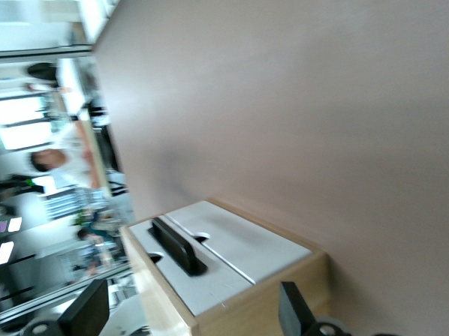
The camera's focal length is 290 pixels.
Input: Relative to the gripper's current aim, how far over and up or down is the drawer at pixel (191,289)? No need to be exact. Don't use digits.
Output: left one inch, then down four inches
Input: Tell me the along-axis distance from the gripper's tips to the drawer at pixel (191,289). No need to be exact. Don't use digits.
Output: seven inches
